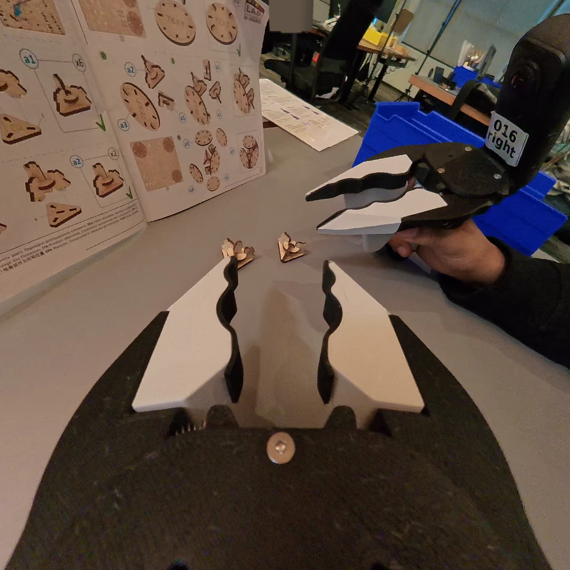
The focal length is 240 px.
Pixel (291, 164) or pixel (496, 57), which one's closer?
Looks like pixel (291, 164).
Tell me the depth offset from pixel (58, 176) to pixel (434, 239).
3.1 inches more distance.
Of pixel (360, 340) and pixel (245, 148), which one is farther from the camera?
Pixel (245, 148) is farther.
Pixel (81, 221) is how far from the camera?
Maybe 6.6 inches.
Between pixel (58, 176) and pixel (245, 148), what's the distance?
Estimated: 7.6 inches.
